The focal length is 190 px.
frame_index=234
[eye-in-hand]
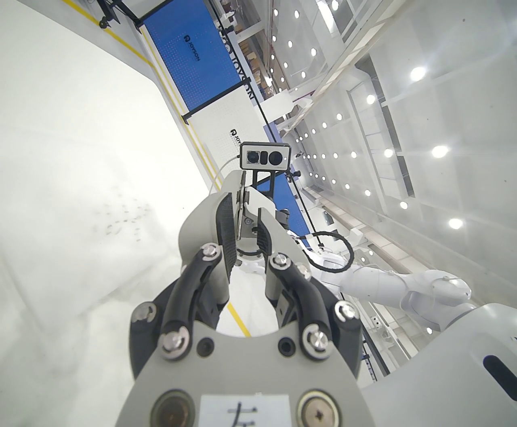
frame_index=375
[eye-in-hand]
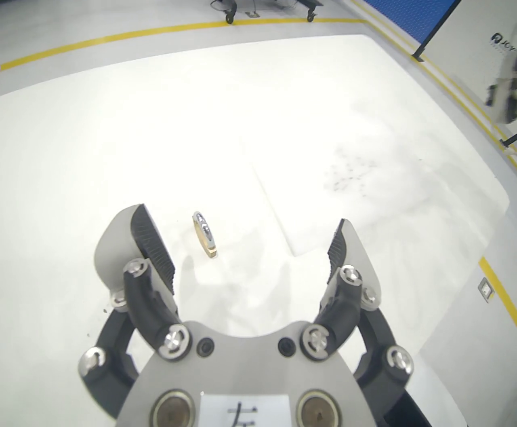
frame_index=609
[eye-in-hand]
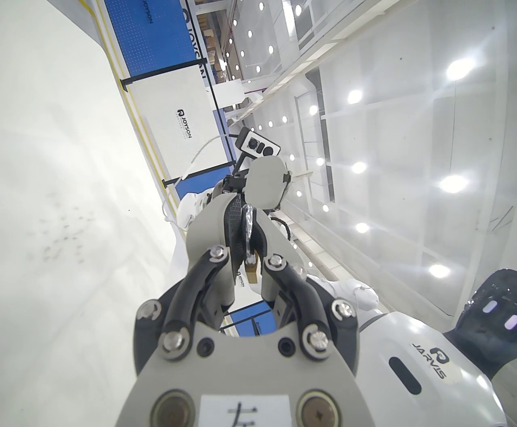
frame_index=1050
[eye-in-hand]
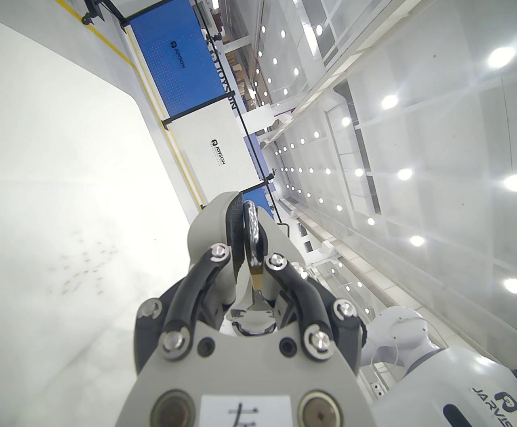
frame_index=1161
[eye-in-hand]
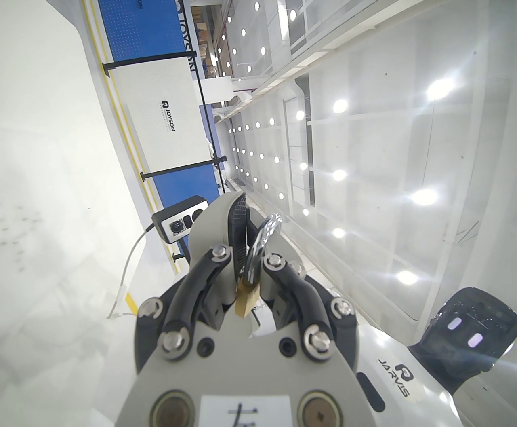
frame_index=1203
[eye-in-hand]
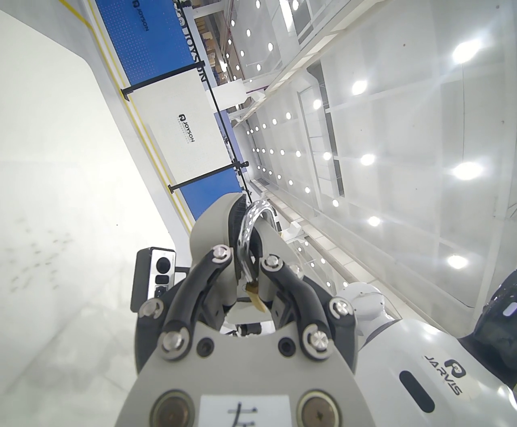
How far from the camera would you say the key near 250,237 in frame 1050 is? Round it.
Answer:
0.1 m
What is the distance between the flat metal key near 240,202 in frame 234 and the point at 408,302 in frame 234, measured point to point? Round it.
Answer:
0.5 m
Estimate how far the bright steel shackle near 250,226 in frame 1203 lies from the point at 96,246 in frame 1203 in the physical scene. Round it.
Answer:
0.3 m
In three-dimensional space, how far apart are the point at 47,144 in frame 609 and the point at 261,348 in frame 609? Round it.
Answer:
0.3 m
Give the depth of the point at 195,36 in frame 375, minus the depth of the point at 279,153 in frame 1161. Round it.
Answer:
-5.0 m
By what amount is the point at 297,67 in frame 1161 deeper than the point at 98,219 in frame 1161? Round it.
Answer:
3.8 m
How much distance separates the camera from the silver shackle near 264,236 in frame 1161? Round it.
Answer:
0.1 m
